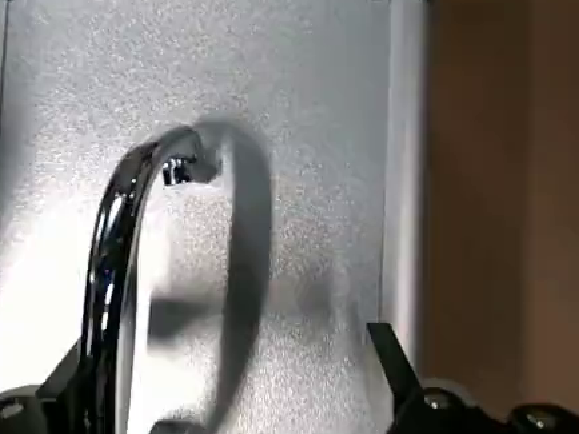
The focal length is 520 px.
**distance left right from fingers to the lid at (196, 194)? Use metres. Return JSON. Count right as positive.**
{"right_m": -0.016}

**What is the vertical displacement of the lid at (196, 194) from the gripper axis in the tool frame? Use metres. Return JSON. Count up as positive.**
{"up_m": 0.040}

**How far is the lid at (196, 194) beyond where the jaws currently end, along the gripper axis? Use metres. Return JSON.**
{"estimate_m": 0.017}

